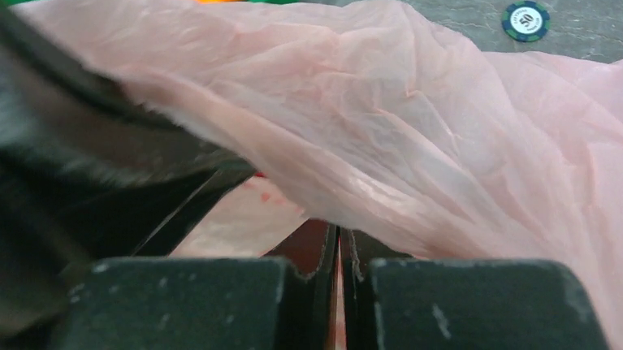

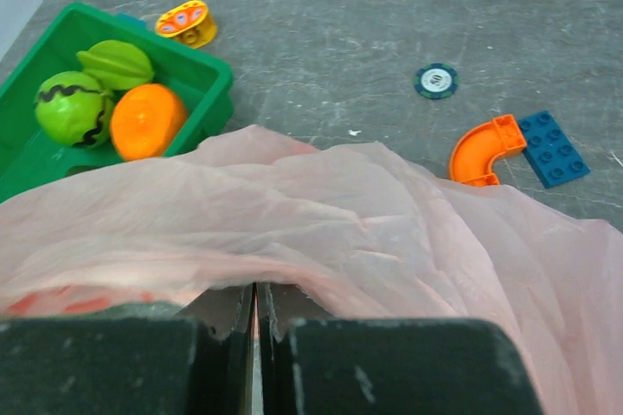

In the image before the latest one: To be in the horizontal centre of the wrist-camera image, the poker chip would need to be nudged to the left.
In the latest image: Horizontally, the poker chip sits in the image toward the right.
